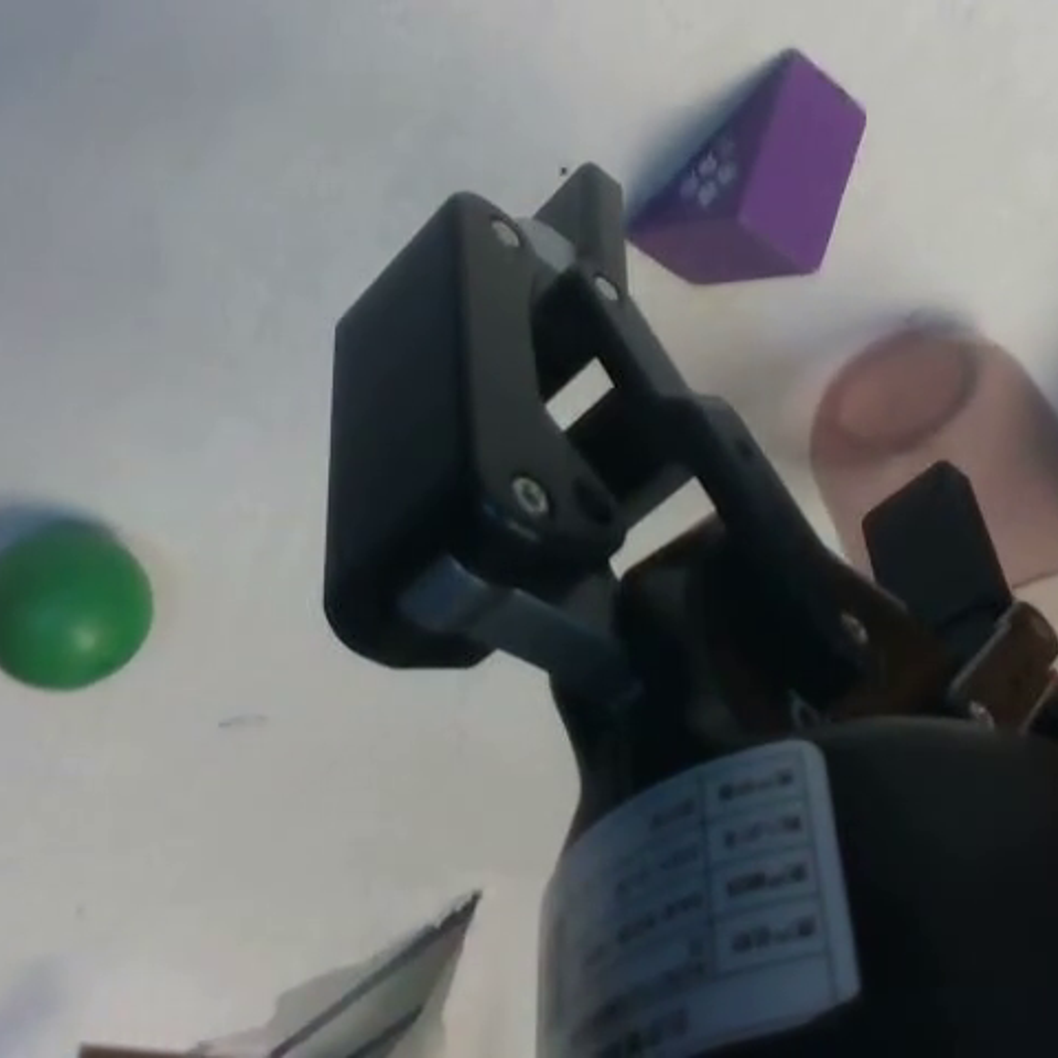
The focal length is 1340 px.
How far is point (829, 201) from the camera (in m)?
0.317
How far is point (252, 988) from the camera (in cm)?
58.1
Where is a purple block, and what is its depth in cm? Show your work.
Position in the image: (746, 210)
Opposite edges: (690, 281), (857, 102)
Size in the image = √((857 - 690)² + (281 - 102)²) = 245 px
Physical size ≈ 5.8 cm
Distance from the camera = focal length · physical size / size in the image = 1340 · 5.8 / 245 = 31.7 cm
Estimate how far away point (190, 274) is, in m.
0.320
